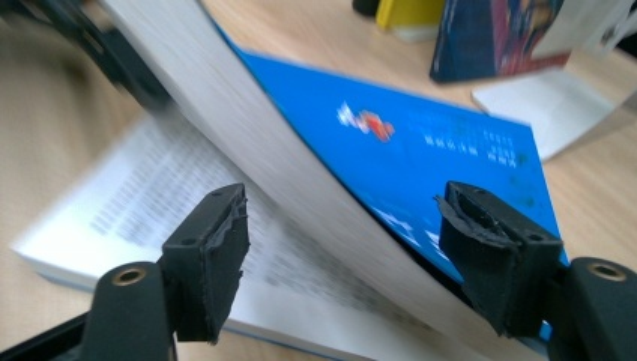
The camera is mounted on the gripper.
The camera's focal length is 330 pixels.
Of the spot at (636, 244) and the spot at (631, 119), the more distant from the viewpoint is the spot at (631, 119).
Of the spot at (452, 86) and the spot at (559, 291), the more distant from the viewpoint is the spot at (452, 86).
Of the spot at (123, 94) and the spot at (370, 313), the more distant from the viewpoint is the spot at (123, 94).
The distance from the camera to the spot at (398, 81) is 28.1 cm.
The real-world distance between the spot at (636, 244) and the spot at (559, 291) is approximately 21.5 cm.
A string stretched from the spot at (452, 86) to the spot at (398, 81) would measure 5.0 cm.
